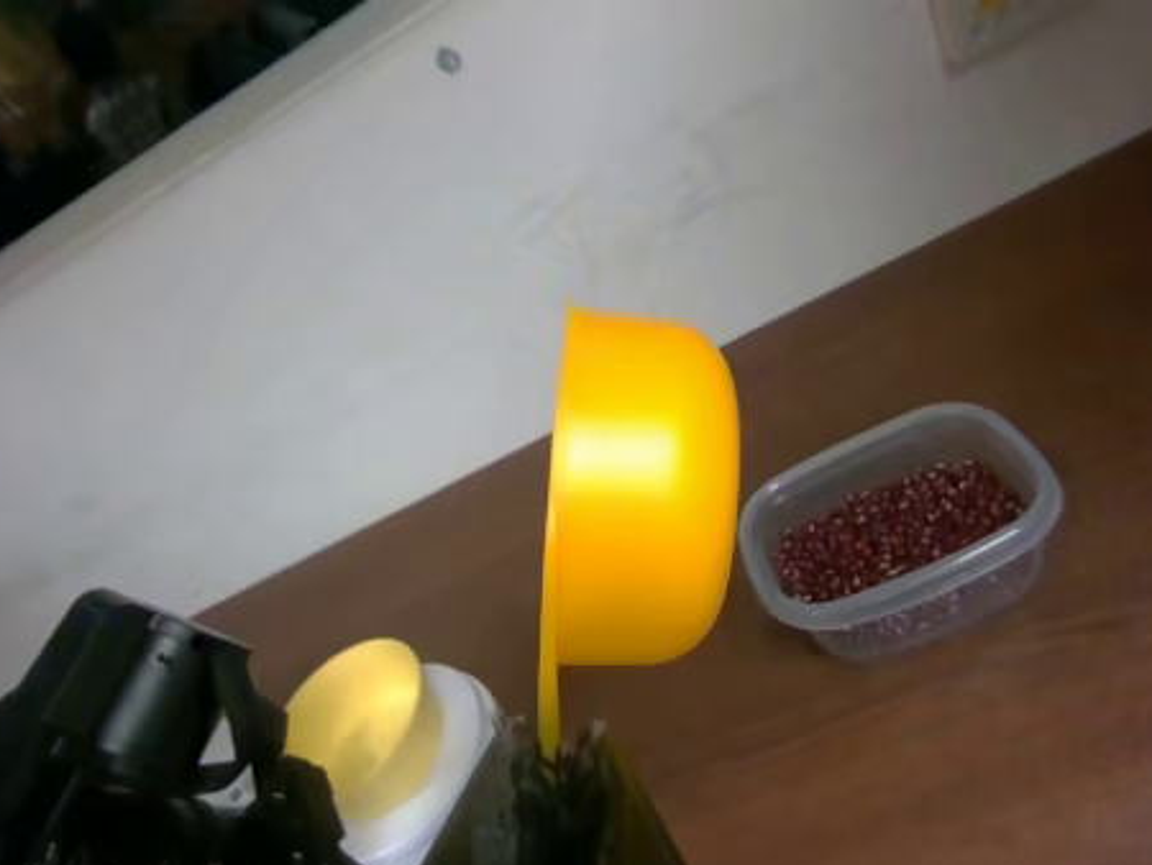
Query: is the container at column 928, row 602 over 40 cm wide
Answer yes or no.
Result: no
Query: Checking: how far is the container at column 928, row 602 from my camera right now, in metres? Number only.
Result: 0.428
